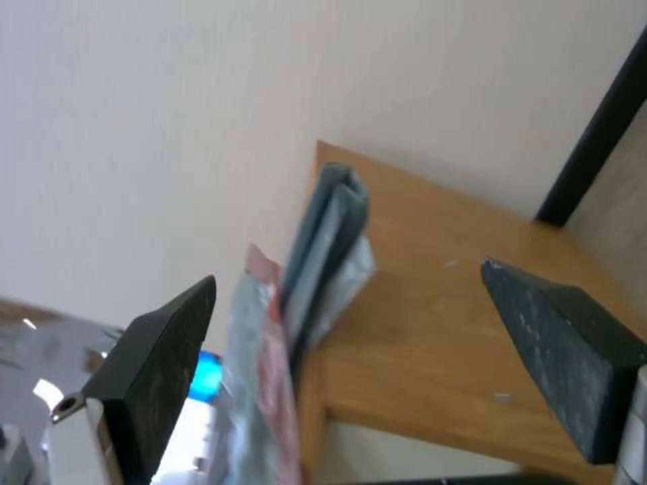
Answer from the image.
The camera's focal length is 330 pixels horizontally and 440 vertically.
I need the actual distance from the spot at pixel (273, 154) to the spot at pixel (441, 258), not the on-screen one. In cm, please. approx 30.4cm
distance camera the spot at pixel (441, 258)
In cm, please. Depth: 38.0cm.
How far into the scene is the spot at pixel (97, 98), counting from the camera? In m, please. Around 0.506m.
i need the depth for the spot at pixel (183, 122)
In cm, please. The depth is 52.4cm.
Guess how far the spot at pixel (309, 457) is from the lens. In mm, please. The spot at pixel (309, 457) sits about 210mm away.
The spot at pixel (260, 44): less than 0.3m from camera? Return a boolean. false
